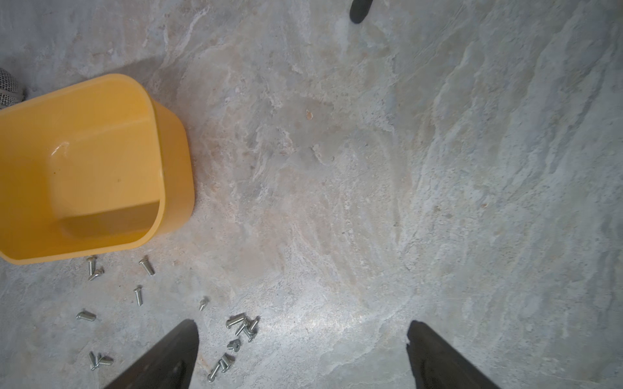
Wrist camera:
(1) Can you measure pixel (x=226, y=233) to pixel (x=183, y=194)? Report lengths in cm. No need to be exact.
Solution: 7
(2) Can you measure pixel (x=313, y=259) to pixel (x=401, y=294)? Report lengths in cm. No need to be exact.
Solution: 10
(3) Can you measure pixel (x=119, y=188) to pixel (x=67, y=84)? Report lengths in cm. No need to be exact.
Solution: 17
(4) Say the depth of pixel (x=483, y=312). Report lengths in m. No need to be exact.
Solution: 0.22
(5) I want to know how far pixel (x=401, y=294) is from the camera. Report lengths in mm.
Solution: 237
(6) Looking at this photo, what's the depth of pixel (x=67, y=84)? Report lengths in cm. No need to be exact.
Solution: 31
